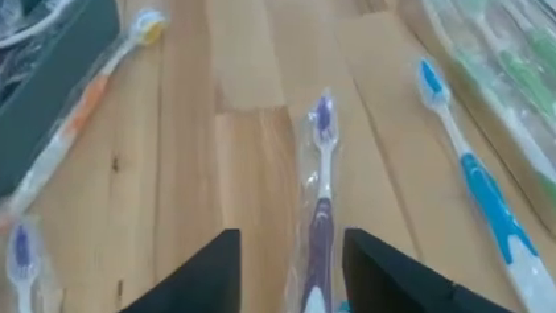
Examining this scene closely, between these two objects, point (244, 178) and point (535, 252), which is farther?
point (244, 178)

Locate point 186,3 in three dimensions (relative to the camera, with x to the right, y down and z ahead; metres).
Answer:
(-0.072, -0.120, 0.336)

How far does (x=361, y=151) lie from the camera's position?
23.5cm

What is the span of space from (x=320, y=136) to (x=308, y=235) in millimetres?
62

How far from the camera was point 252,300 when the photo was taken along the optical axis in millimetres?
185

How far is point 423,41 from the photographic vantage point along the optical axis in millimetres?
288

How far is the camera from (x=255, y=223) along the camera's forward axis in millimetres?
210

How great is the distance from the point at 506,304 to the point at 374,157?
3.60 inches

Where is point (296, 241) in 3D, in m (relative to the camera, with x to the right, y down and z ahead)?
(0.009, 0.040, 0.203)

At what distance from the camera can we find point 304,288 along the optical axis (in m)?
0.184

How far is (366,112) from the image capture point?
0.252m

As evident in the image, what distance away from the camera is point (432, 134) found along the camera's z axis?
0.785ft

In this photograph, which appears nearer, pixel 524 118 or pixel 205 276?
pixel 205 276

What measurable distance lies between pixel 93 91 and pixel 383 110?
0.586 ft

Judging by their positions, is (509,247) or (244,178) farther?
(244,178)

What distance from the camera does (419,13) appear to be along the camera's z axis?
0.307m

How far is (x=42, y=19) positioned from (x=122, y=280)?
0.631ft

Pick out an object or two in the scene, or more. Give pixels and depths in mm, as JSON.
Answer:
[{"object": "table", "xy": [230, 49], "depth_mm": 296}, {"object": "purple toothbrush", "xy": [316, 215], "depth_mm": 209}]
